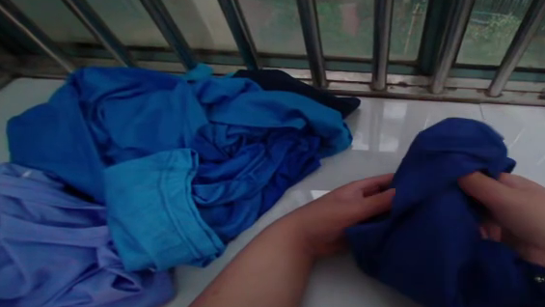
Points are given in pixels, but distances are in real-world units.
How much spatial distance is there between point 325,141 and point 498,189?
24.6cm

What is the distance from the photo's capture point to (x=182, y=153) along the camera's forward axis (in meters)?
0.37

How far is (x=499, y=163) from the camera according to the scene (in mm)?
217

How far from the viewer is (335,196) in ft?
0.94

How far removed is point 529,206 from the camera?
164mm

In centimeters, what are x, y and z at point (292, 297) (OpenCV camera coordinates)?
(1.2, 16.5, 25.2)

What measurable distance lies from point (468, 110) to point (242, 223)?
0.44m

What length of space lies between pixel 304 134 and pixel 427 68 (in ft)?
0.99

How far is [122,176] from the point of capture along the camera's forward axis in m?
0.34

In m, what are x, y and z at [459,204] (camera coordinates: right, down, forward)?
(0.139, 0.049, 0.199)

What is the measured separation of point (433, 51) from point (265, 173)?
0.39 metres

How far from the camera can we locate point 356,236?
25.0 centimetres

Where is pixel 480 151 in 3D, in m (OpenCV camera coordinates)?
(0.164, -0.008, 0.211)

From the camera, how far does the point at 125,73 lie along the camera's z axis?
45.6 centimetres

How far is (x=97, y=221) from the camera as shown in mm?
373

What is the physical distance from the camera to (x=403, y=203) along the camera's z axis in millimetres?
217

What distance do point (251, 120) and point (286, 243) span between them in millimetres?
193

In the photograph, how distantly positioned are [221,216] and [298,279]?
11.9 cm
